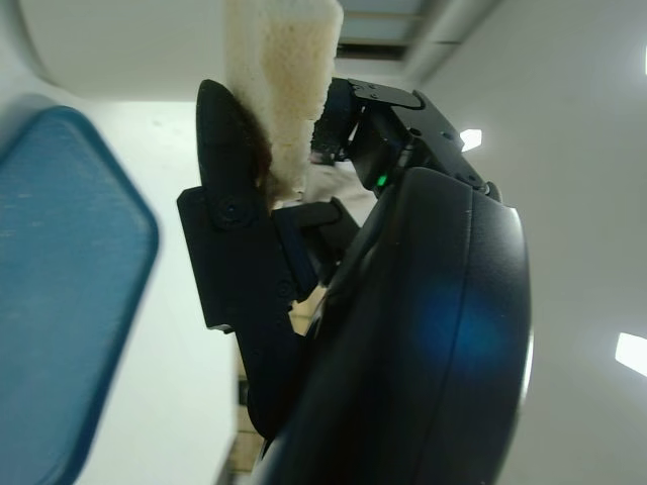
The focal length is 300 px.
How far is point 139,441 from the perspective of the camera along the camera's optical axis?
0.319 meters

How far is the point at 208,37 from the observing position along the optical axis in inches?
6.69

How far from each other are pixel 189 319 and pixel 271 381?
1.385 ft

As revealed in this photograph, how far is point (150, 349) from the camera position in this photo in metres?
0.337

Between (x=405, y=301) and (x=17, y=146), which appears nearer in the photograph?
(x=405, y=301)

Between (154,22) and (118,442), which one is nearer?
(154,22)

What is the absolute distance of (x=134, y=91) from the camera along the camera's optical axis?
7.71 inches

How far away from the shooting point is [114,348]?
26.7 cm

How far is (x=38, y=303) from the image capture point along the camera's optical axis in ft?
0.632

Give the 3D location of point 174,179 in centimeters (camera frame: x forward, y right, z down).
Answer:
(37.8, -17.2, -7.2)

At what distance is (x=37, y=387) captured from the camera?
193mm

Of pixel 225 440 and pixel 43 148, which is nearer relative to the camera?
pixel 43 148

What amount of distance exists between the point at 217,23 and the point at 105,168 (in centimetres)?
15.1

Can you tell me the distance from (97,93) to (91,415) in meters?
0.244

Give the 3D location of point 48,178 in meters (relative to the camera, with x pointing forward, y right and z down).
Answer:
(0.193, -0.170, -0.038)

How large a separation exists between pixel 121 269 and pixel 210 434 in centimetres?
44.1

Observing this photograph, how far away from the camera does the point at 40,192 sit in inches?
7.43
